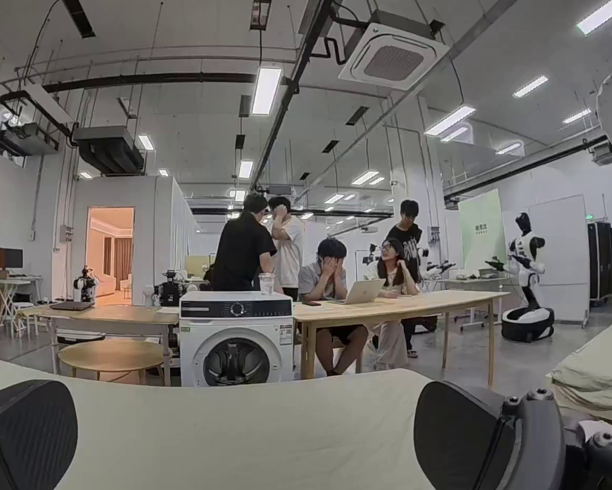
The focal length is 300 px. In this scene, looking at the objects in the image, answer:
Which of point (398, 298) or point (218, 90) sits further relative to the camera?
point (218, 90)

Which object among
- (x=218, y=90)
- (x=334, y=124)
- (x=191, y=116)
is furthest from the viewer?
(x=334, y=124)

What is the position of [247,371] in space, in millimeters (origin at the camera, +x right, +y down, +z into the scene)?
(-307, 717, 1582)

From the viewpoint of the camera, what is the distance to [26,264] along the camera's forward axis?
4.253 m

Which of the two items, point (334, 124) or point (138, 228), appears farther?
point (334, 124)

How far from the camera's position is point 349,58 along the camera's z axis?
302.5cm

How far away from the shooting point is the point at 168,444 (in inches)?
21.84

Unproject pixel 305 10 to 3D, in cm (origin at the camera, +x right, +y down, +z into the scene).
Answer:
(20.4, -406.5, 424.9)

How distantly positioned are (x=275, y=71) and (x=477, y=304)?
3.387m

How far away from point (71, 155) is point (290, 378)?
6.662m

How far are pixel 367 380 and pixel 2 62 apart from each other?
8.053 meters

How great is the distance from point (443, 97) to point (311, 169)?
5.064 metres

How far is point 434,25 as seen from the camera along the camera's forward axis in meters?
4.467

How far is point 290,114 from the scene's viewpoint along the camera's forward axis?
796.5cm

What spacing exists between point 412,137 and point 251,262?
6.316 meters

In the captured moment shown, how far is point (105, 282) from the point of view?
5680 millimetres

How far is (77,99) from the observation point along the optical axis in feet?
15.124

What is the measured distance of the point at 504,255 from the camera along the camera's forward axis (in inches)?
164.61

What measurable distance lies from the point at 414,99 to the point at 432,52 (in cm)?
486.1

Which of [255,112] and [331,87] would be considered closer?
[255,112]

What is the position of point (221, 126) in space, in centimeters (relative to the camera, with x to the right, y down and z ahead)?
(-241.2, -354.4, 823.1)

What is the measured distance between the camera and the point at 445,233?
22.270 feet

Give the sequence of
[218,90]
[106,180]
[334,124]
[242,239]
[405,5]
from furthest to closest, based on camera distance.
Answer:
[334,124]
[218,90]
[106,180]
[405,5]
[242,239]
